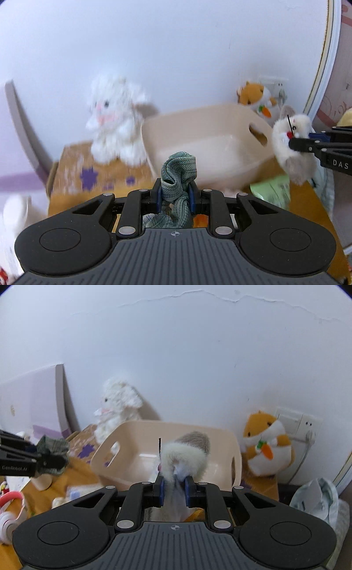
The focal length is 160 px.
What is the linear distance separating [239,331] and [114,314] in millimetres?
351

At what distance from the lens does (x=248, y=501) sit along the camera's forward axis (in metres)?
0.072

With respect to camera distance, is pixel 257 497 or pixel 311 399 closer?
pixel 257 497

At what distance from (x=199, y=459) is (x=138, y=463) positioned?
374 millimetres

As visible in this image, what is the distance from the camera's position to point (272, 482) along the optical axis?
1.272 feet

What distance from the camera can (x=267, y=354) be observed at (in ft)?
1.034

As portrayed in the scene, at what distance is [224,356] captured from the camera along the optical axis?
357mm

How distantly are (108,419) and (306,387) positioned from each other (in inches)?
21.65

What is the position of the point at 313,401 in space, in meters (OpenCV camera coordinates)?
(0.386, -0.103, 0.328)

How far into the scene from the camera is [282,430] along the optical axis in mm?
351

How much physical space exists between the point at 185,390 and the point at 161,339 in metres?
0.157

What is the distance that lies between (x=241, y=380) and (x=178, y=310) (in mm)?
241

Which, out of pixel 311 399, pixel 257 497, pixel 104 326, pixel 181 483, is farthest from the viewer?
pixel 104 326

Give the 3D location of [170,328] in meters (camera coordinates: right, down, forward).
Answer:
(-0.012, -0.282, 0.351)

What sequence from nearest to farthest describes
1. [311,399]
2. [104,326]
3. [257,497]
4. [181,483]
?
[257,497] < [181,483] < [311,399] < [104,326]

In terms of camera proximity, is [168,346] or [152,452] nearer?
[168,346]

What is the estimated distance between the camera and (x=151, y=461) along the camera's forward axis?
0.462 metres

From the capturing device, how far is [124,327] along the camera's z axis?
1.234ft

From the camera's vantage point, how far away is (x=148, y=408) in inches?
20.19

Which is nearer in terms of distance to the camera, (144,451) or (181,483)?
(181,483)

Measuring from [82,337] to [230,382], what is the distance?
0.505m

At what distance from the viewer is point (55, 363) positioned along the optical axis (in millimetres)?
513

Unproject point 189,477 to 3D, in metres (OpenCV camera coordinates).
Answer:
(0.010, 0.026, 0.108)
